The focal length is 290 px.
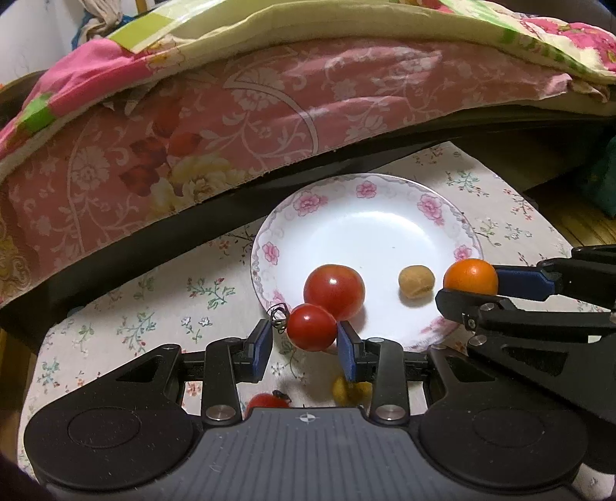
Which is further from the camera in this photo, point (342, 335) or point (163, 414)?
point (342, 335)

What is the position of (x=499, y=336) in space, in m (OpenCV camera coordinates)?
(0.077, 0.030, 0.093)

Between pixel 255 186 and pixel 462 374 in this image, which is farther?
pixel 255 186

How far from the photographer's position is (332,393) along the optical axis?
18.1 cm

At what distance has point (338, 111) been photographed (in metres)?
0.232

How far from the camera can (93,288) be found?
0.255m

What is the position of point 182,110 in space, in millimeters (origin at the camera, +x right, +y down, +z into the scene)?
(-104, -125, 198)

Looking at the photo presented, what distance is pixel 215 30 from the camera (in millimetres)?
169

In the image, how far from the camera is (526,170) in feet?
1.277

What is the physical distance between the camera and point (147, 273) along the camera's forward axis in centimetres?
26.4

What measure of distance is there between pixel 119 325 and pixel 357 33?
374mm

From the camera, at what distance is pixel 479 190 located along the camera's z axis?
0.282 metres

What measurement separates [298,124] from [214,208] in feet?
0.357

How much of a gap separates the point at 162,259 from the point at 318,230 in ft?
0.541

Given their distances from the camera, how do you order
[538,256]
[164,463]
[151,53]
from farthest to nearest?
1. [538,256]
2. [151,53]
3. [164,463]

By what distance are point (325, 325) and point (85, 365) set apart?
24.7 cm

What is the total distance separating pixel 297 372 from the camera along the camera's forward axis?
194 millimetres

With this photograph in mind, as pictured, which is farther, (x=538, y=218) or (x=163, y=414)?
(x=538, y=218)

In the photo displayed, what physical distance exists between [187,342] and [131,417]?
0.588ft

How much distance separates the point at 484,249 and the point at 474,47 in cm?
26.2

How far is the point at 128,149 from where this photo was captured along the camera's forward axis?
0.645ft

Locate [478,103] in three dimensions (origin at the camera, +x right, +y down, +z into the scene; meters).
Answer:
(0.212, -0.194, 0.269)

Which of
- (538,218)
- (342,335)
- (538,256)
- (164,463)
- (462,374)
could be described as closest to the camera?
(164,463)
